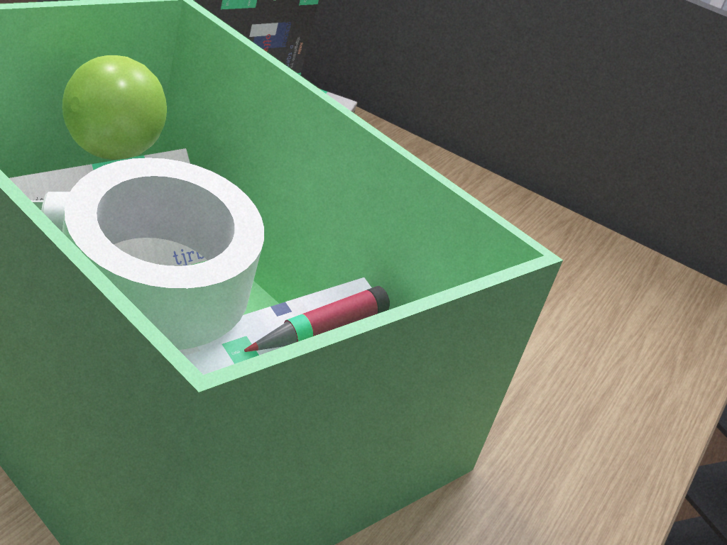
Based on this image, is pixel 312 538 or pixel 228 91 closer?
pixel 312 538

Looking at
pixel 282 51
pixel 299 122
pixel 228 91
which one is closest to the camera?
pixel 299 122

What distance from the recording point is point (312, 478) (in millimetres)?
546

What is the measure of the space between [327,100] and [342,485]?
27.0cm

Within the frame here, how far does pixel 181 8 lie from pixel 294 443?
1.369 feet

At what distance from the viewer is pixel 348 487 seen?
58.3 cm

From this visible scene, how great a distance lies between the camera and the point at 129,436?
48.3 centimetres

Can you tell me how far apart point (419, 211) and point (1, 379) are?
270 mm

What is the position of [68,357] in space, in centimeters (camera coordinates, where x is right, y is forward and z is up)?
(-14.3, 50.9, -4.1)

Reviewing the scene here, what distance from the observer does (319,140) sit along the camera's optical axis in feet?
2.371

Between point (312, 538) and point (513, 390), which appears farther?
point (513, 390)

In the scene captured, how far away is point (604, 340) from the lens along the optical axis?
34.48 inches

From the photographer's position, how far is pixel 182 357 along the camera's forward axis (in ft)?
1.475

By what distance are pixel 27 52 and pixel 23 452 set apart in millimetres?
300

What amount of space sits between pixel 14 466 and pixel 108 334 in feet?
0.506

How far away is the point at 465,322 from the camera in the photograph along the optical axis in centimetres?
56.7

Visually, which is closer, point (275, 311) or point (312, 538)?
point (312, 538)

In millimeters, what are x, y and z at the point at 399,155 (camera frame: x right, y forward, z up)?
(23, 672, 75)

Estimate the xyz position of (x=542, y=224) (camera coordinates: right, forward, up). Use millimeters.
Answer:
(173, 1022, 47)

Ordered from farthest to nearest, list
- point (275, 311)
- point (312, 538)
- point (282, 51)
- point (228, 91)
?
point (282, 51) → point (228, 91) → point (275, 311) → point (312, 538)

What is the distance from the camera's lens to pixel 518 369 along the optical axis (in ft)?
2.653

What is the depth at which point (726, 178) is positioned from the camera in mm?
995

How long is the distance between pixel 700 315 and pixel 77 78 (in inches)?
22.80
